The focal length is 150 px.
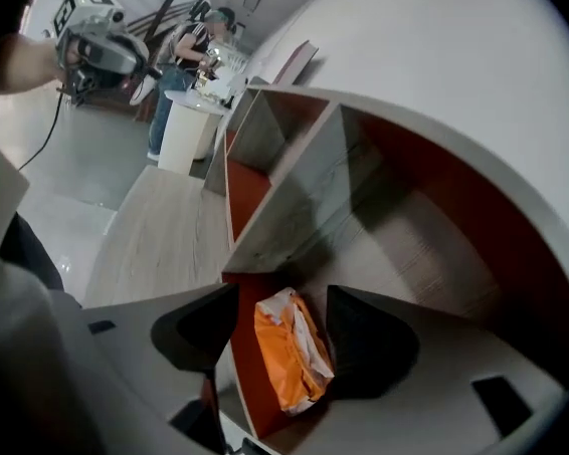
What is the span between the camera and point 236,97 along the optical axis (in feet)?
3.894

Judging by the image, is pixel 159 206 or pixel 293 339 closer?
pixel 293 339

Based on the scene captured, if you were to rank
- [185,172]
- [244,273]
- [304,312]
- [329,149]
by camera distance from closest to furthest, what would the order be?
[329,149]
[304,312]
[244,273]
[185,172]

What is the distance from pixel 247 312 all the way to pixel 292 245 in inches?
4.92

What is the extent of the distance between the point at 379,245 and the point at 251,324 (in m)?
0.210

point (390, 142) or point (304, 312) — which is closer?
point (390, 142)

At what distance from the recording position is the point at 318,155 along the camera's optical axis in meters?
0.128

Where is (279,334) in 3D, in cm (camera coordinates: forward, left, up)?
(18.8, 0.6, -14.9)

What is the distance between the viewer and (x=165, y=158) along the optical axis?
97.5 cm

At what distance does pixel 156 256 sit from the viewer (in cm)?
40.3

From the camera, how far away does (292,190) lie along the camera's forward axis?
0.152 metres

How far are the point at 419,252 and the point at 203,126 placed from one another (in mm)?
1365

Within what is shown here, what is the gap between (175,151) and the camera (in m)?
0.971

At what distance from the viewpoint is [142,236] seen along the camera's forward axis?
40.4 cm

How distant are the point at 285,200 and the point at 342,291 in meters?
0.107

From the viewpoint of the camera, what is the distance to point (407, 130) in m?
0.058

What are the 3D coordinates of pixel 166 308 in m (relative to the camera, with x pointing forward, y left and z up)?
(0.047, 0.045, -0.033)

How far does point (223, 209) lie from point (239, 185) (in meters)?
0.466

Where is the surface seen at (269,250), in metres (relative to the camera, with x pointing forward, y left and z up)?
(0.230, 0.022, -0.035)

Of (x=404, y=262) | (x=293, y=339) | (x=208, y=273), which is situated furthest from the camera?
(x=208, y=273)

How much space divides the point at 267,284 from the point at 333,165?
226 millimetres

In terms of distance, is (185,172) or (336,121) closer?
(336,121)

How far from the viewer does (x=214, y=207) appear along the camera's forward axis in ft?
2.325
